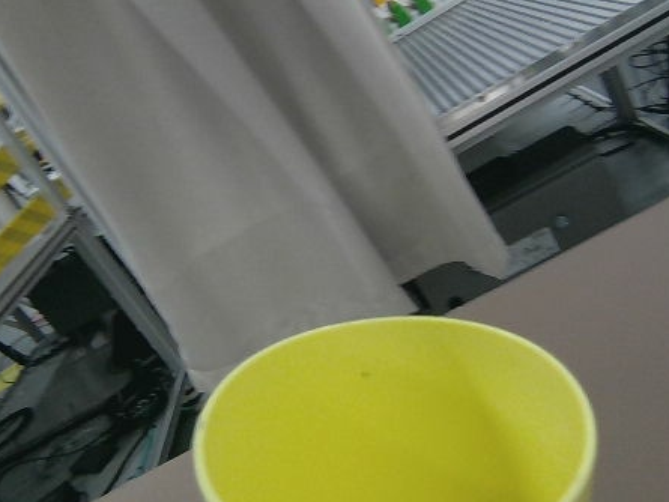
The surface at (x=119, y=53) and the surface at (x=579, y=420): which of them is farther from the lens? the surface at (x=119, y=53)
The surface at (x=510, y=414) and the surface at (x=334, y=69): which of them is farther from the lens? the surface at (x=334, y=69)
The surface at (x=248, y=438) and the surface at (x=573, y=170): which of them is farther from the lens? the surface at (x=573, y=170)
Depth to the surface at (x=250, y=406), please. Approximately 15.1 centimeters.
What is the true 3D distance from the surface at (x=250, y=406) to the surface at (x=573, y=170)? ~130.8 centimeters
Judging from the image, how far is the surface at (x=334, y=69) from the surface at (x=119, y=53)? Around 22.0 centimeters.
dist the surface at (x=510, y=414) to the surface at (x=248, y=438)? approx 5.7 centimeters
